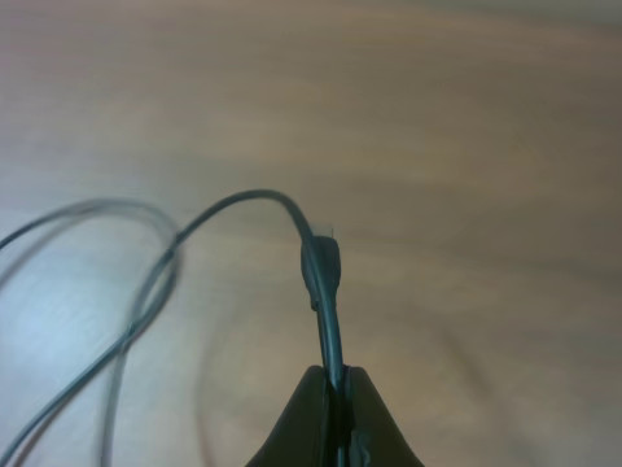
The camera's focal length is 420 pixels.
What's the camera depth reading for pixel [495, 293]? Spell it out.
twenty-four centimetres

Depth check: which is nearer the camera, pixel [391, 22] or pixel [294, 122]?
pixel [294, 122]

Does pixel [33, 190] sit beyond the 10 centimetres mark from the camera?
yes

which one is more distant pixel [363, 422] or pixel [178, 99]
pixel [178, 99]

